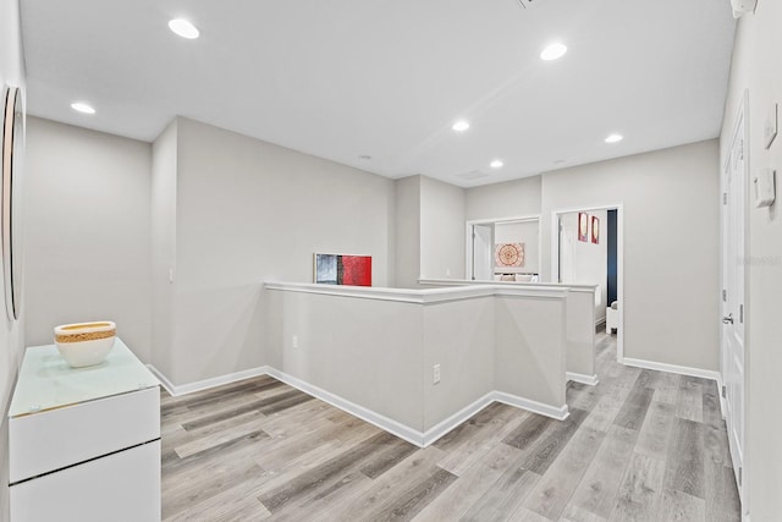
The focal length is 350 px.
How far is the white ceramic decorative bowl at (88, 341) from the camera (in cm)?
160.4
